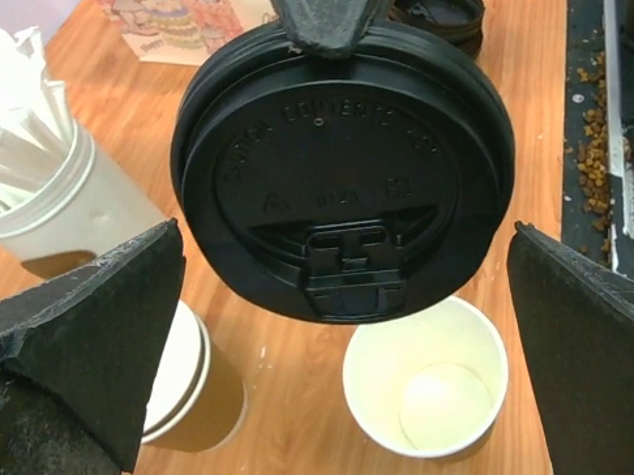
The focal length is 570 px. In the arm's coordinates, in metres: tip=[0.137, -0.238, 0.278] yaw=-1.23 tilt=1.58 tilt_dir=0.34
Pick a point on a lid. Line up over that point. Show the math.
Lid: at (342, 157)
Spot straight below the gripper: (345, 234)
Offset right in the picture ≈ 0.007 m
Offset up in the picture ≈ 0.003 m
Picture right, in the arm's axes = (cos(yaw), sin(yaw)) = (cos(-1.23), sin(-1.23)) = (0.334, -0.942)
Picture up, in the arm's axes = (-sin(yaw), cos(yaw)) = (0.942, 0.334)
Move = offset right * picture right + offset up * picture up = 0.007 * (0.334, -0.942) + 0.003 * (0.942, 0.334) = (0.005, -0.006) m
New position = tip + move = (0.137, -0.238) + (0.005, -0.006) = (0.142, -0.244) m
Length of the move = sqrt(0.005^2 + (-0.006)^2) = 0.008 m
Lined up to begin with (within 0.02 m)? 0.008 < 0.02, so yes
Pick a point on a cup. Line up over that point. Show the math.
Cup: at (427, 366)
Spot straight below the gripper: (345, 234)
Offset right in the picture ≈ -0.021 m (measured in the arm's xy plane; from this camera angle, the point appears right of the landing spot)
Offset up in the picture ≈ 0.058 m (measured in the arm's xy plane; from this camera angle, the point appears below the landing spot)
Picture right, in the arm's axes = (cos(yaw), sin(yaw)) = (cos(-1.23), sin(-1.23)) = (0.334, -0.942)
Picture up, in the arm's axes = (-sin(yaw), cos(yaw)) = (0.942, 0.334)
Move = offset right * picture right + offset up * picture up = -0.021 * (0.334, -0.942) + 0.058 * (0.942, 0.334) = (0.048, 0.039) m
New position = tip + move = (0.137, -0.238) + (0.048, 0.039) = (0.185, -0.199) m
Length of the move = sqrt(0.048^2 + 0.039^2) = 0.062 m
Lined up to begin with (within 0.02 m)? 0.062 >= 0.02, so no
